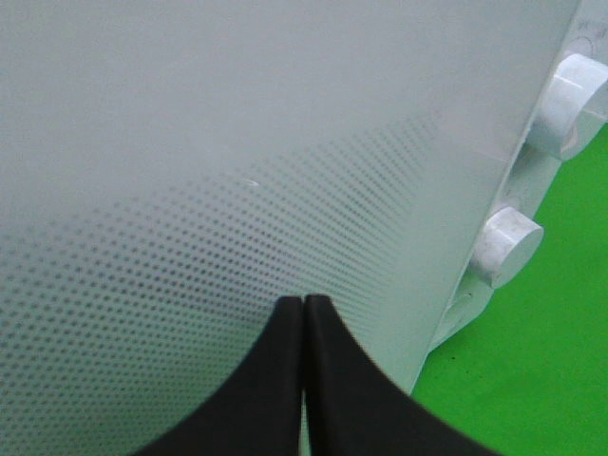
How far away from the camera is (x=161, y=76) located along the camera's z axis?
0.092 m

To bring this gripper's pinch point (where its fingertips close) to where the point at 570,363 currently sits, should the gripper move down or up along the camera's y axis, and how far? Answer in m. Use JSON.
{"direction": "down", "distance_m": 0.071}

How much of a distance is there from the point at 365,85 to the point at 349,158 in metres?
0.020

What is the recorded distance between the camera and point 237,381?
0.079m

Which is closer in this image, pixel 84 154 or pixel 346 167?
pixel 84 154

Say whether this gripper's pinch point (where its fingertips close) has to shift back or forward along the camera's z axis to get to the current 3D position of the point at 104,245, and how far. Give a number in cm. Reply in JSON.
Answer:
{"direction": "back", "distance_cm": 2.2}

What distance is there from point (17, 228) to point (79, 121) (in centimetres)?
2.3

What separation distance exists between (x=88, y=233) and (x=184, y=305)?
0.032 m

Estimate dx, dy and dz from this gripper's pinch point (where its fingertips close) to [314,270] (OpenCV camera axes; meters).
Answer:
(0.004, -0.012, 0.022)

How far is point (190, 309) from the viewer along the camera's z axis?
12.0 centimetres

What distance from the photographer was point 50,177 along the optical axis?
8.8 cm

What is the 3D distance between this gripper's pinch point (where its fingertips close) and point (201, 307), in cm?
2.7

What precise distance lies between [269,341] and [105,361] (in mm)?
45

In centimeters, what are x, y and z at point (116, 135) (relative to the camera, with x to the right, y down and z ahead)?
(-3.6, -1.4, 9.2)

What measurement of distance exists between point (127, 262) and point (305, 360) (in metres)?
0.044

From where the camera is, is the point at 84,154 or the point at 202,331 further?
the point at 202,331

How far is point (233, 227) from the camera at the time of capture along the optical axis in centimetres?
11.7

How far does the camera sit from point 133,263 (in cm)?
10.5

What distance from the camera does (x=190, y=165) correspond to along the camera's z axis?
0.339ft

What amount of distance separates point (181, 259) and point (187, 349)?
2.8cm

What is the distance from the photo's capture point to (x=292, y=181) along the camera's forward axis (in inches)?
4.84

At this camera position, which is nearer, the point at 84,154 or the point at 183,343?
the point at 84,154

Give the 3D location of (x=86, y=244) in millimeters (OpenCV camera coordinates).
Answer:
(-44, 8, 97)

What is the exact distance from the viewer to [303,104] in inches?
4.52

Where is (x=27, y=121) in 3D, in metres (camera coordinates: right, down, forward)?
(-0.048, -0.015, 0.082)
